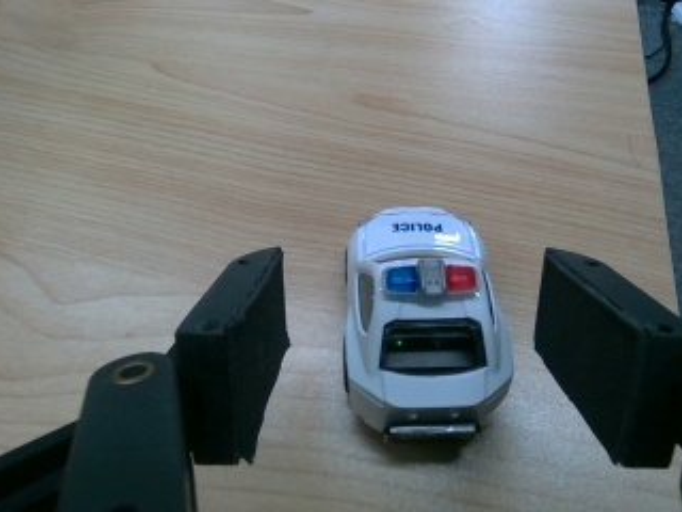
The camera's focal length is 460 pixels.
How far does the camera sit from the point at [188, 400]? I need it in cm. 7.0
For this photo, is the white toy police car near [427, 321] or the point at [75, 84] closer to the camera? white toy police car near [427, 321]
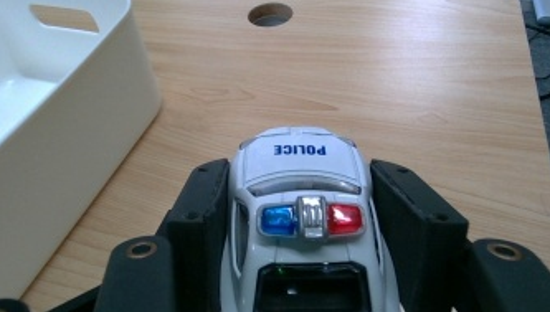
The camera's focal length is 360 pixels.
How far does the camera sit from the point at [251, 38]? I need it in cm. 37.2
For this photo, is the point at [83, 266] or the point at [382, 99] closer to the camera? point at [83, 266]
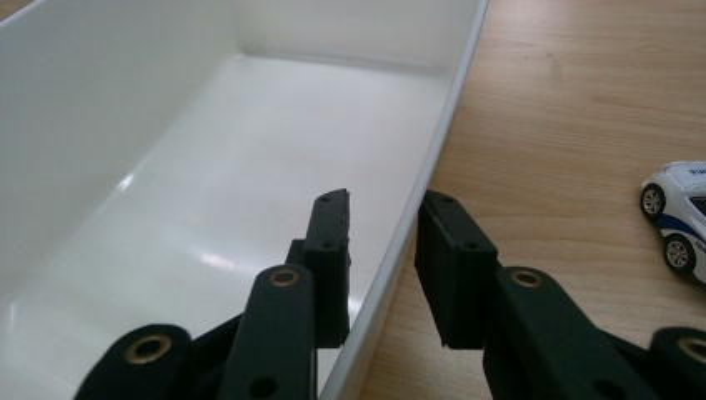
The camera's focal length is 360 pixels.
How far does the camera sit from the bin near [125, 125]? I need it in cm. 22.0
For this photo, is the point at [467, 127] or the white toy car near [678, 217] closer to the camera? white toy car near [678, 217]
